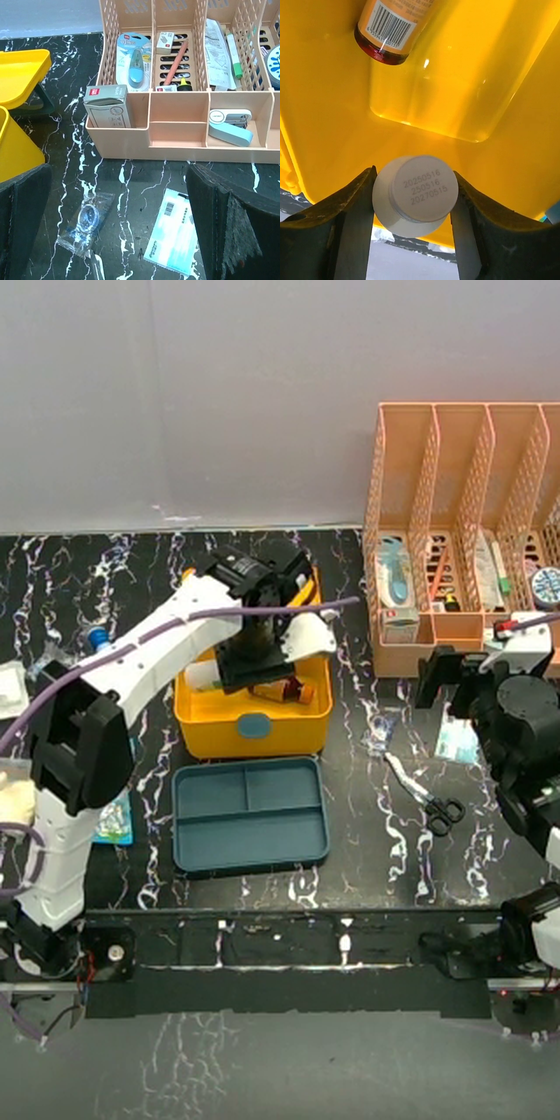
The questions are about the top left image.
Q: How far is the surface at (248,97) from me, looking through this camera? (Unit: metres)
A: approx. 0.316 m
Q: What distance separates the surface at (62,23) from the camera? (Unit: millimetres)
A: approx. 558 mm
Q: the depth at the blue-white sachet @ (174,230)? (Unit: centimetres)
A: approx. 30.8 cm
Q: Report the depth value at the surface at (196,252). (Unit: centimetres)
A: approx. 29.4 cm
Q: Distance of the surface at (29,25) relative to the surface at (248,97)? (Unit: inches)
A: approx. 21.6 in
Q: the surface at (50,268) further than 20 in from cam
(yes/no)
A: no
